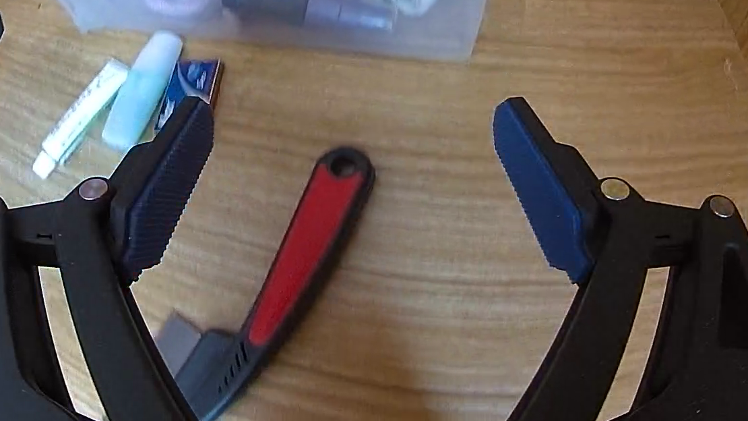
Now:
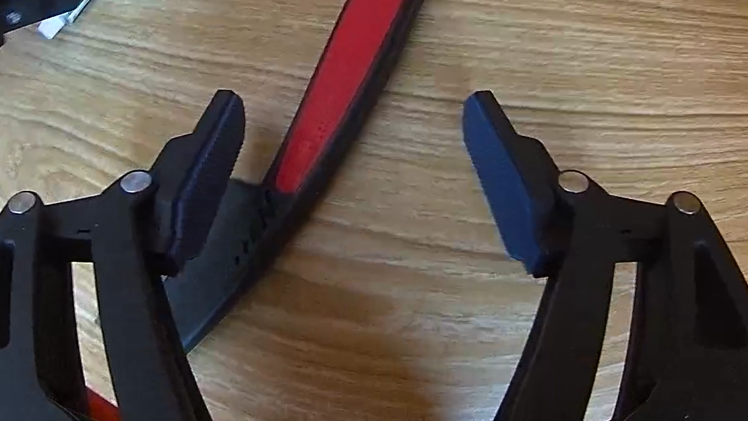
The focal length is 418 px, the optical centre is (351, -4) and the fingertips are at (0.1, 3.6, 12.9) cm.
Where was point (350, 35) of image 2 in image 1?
[309, 218]
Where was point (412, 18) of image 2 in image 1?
[363, 205]
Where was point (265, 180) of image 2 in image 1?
[240, 331]
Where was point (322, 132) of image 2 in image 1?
[287, 296]
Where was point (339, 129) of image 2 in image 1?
[301, 294]
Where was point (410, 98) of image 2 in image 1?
[361, 271]
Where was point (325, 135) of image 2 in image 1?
[289, 298]
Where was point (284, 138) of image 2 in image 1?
[255, 299]
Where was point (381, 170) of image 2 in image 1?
[336, 326]
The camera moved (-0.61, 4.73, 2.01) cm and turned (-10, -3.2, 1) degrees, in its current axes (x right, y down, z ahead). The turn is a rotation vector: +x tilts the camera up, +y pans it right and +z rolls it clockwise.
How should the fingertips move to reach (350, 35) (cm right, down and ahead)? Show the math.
Match in image 1: (309, 218)
Lens distortion: too large to triangulate
Depth by eye ≈ 13.4 cm
Right of the camera = (x - centre x) · depth / focal length = (350 - 351) · 13.4 / 418 = 0.0 cm
Down from the camera = (y - centre y) · depth / focal length = (35 - (-4)) · 13.4 / 418 = 1.3 cm
Offset = (right, down, depth) - fingertips = (0.0, 1.3, 13.4) - (0.1, 3.6, 12.9) = (-0.1, -2.3, 0.5) cm
Would closing now pinch that exact spot? no
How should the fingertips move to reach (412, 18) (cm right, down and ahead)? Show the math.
Match in image 1: (363, 205)
Lens distortion: too large to triangulate
Depth by eye ≈ 13.9 cm
Right of the camera = (x - centre x) · depth / focal length = (412 - 351) · 13.9 / 418 = 2.0 cm
Down from the camera = (y - centre y) · depth / focal length = (18 - (-4)) · 13.9 / 418 = 0.7 cm
Offset = (right, down, depth) - fingertips = (2.0, 0.7, 13.9) - (0.1, 3.6, 12.9) = (1.9, -2.9, 1.0) cm
Would closing now pinch that exact spot? no
